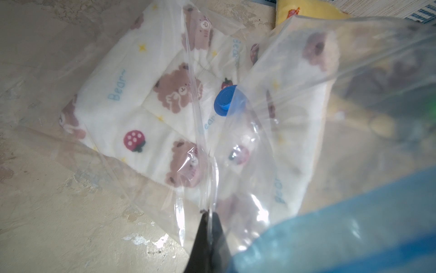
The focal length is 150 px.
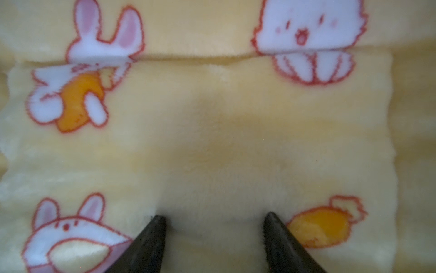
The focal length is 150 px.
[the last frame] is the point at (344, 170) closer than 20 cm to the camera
yes
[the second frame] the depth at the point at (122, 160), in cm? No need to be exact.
9 cm
